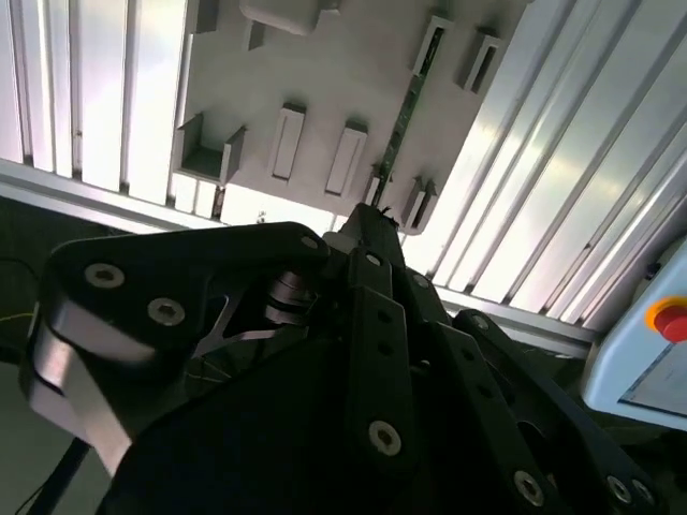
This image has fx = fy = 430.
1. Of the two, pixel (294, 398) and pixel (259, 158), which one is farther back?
Pixel (259, 158), I'd say.
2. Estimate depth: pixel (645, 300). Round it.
0.35 m, roughly.
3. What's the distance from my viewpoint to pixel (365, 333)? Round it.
Close to 0.09 m.
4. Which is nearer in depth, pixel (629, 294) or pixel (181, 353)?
Looks like pixel (181, 353).
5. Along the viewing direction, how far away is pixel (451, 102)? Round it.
Looks like 0.30 m.
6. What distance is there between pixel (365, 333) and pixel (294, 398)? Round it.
I get 0.02 m.
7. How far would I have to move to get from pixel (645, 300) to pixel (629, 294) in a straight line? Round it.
Around 0.04 m, point to point.
